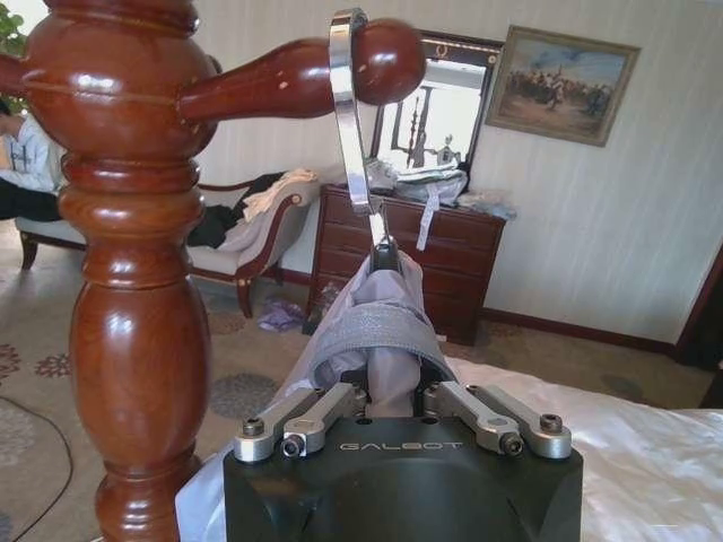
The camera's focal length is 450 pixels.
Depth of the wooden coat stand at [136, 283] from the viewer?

Around 0.24m

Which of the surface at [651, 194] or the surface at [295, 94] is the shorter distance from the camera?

The surface at [295, 94]

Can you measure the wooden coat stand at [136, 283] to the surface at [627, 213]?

Around 3.56m

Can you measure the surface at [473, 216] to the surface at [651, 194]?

Around 1.36m

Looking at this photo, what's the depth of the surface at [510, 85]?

Around 2.95m

